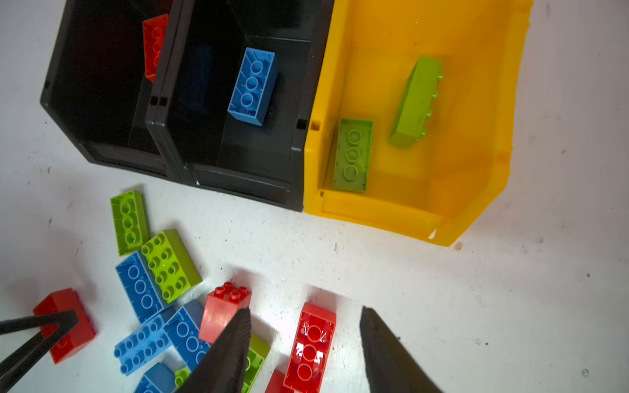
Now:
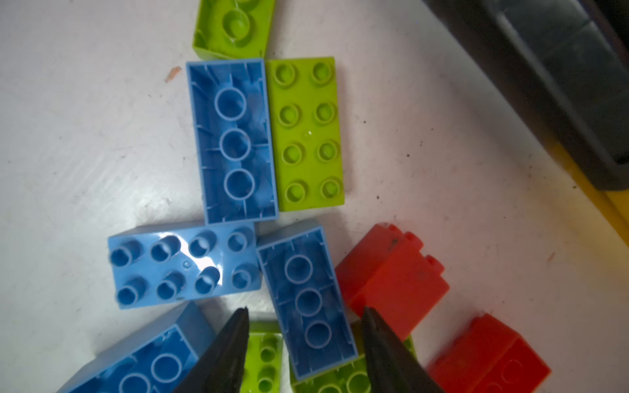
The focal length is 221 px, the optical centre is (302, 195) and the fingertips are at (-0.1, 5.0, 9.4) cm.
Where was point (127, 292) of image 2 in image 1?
[123, 366]
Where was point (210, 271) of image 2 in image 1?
[150, 343]
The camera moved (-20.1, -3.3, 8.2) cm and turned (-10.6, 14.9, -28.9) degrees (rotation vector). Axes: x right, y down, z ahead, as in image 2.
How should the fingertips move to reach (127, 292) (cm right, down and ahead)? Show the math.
In image 1: (123, 366)
Lens distortion: small
With the camera's turn undone = (123, 366) rotated by (10.6, -14.9, 28.9) degrees = (-48, 212)
Shift in x = -48 − 127 = -175 px
Pixels from centre = -48 − 302 = -350 px
Depth = (focal length × move right − pixels from centre × move ahead) / shift = (221 × (-20.1) − (-350) × 8.2) / (-175) = (-4442.1 − (-2870)) / (-175) = -1572.1 / (-175) = 9.0 cm
Right of the camera ≈ -7.1 cm
Down from the camera ≈ 3.7 cm
From the fingertips = (right, down, depth) − fingertips = (-7.1, 3.7, 9.0) − (-0.1, 5.0, 9.4) = (-7.0, -1.3, -0.4) cm
Between the fingers? no
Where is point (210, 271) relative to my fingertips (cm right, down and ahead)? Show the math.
In image 1: (150, 343)
Lens distortion: small
With the camera's turn undone = (150, 343) rotated by (10.6, -14.9, 28.9) degrees = (4, 202)
Shift in x = 4 − 210 = -206 px
Pixels from centre = 4 − 302 = -298 px
Depth = (focal length × move right − pixels from centre × move ahead) / shift = (221 × (-20.1) − (-298) × 8.2) / (-206) = (-4442.1 − (-2443.6)) / (-206) = -1998.5 / (-206) = 9.7 cm
Right of the camera ≈ -4.0 cm
Down from the camera ≈ 3.1 cm
From the fingertips = (right, down, depth) − fingertips = (-4.0, 3.1, 9.7) − (-0.1, 5.0, 9.4) = (-3.9, -1.9, 0.3) cm
Between the fingers? maybe
